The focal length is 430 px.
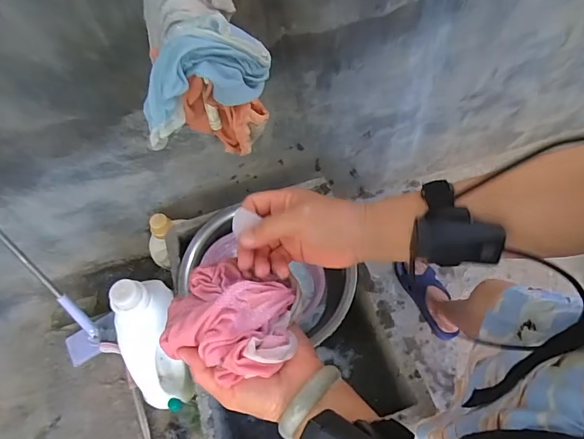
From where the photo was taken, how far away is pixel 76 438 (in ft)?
3.401

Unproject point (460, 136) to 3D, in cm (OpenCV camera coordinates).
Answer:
(55.7, -27.2, 140.9)

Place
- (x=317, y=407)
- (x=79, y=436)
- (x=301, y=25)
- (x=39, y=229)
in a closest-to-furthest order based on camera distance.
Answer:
(x=317, y=407) → (x=301, y=25) → (x=79, y=436) → (x=39, y=229)

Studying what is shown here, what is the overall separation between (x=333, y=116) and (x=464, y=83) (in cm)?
39.7

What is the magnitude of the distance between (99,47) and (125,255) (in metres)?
0.780

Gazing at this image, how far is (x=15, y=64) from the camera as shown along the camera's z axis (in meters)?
0.784

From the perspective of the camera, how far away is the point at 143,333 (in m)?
0.844

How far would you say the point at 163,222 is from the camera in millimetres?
1223

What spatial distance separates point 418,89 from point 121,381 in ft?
3.580

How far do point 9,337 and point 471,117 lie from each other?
159.6 centimetres

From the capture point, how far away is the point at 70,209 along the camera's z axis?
113.5 cm

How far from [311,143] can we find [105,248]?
72.1 cm

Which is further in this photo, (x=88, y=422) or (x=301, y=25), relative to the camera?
(x=88, y=422)

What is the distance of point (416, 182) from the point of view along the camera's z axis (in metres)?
1.551

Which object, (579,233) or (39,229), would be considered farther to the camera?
(39,229)

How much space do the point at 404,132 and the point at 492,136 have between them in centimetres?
38.1

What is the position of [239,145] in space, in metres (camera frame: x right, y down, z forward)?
(-0.077, -0.109, 0.638)

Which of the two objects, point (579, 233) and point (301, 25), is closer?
point (579, 233)

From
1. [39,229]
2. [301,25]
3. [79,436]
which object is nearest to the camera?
[301,25]

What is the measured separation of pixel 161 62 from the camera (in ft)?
1.623

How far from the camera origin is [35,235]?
117.4 centimetres

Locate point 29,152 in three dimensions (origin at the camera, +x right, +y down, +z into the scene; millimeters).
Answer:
(-574, -145, 948)

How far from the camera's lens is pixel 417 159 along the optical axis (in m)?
1.458
